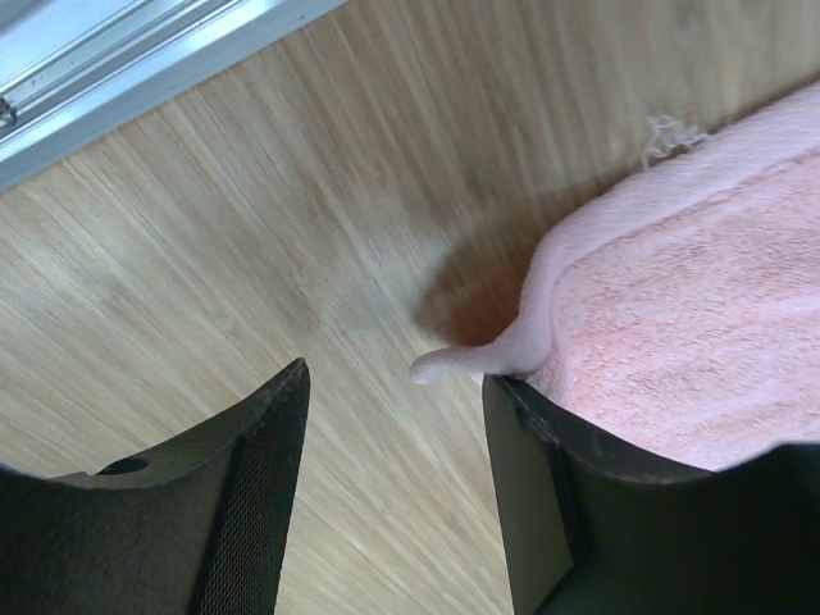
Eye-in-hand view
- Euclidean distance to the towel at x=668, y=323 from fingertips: 82 millimeters
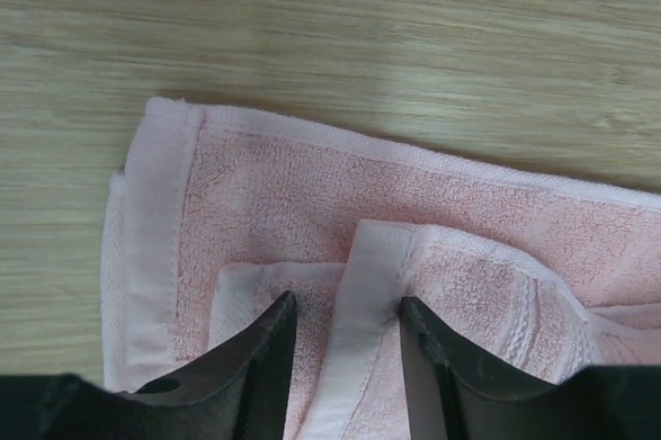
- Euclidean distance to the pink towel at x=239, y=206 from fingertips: 48 millimeters
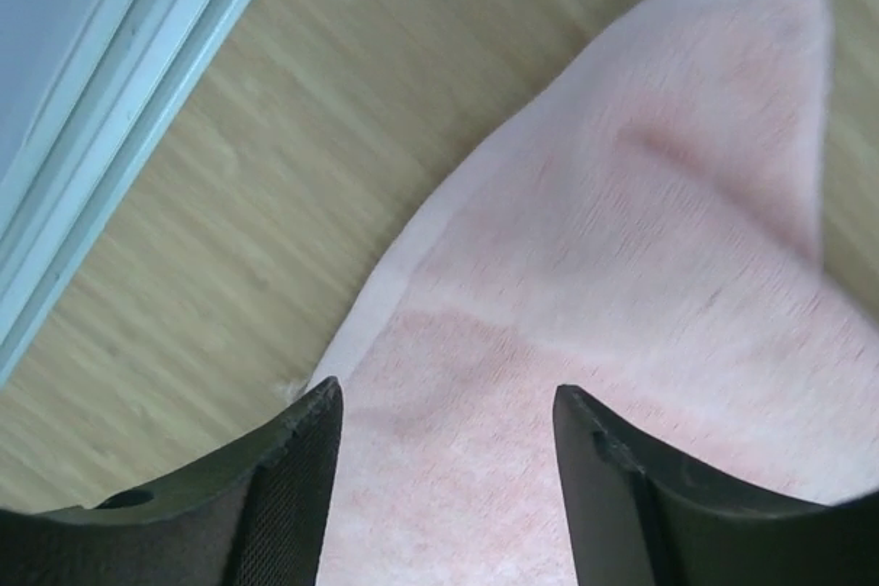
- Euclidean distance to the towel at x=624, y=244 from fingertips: 91 millimeters
